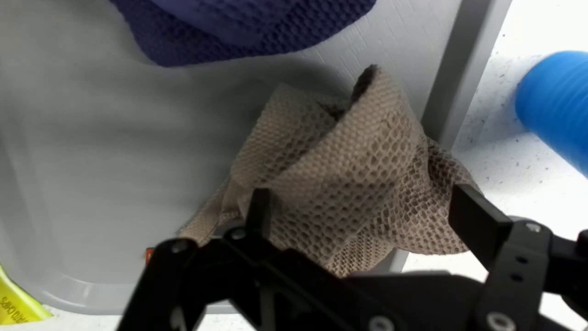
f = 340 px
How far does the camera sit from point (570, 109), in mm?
~188 mm
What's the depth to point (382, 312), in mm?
~70 mm
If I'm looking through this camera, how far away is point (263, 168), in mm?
~173 mm
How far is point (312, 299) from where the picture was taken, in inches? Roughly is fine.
~3 in
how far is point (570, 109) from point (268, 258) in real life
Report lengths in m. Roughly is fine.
~0.20 m
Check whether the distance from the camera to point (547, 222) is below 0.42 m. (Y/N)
Y
